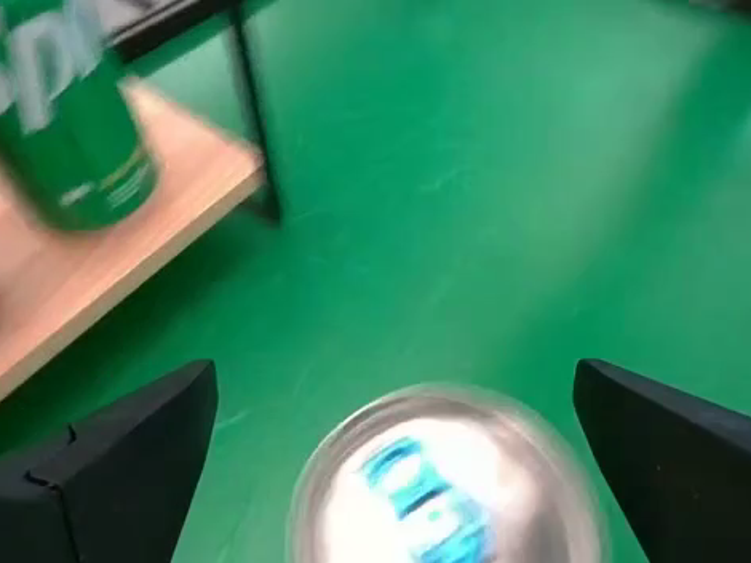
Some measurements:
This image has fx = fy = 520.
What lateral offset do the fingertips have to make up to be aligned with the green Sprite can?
left: 12.4 cm

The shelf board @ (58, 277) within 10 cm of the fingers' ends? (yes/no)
no

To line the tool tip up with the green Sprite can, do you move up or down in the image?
up

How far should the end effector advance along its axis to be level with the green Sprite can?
9.2 cm

